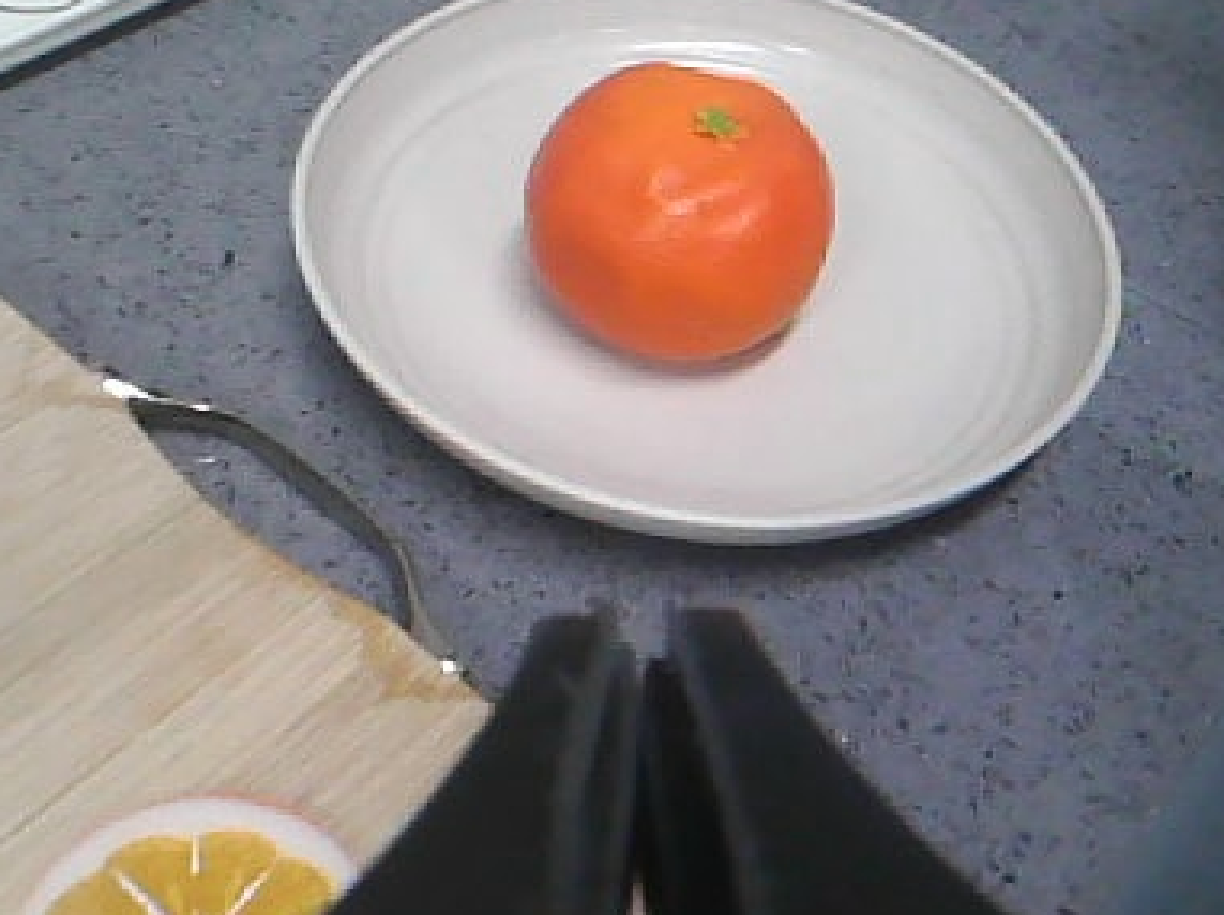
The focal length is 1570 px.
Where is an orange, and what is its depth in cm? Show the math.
Pixel: (682, 194)
Edges: (527, 184), (826, 244)
Span in pixels = √((826 - 527)² + (244 - 184)²) = 305 px
Physical span ≈ 7.0 cm
Distance from the camera = focal length × physical span / span in pixels = 1570 × 7.0 / 305 = 36.0 cm
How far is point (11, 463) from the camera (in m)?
0.321
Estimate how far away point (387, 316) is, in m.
0.376
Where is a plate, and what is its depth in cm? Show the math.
Pixel: (952, 332)
Edges: (295, 181), (1114, 330)
Span in pixels = √((1114 - 295)² + (330 - 181)²) = 832 px
Physical span ≈ 19.6 cm
Distance from the camera = focal length × physical span / span in pixels = 1570 × 19.6 / 832 = 37.0 cm
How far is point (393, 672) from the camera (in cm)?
29.7
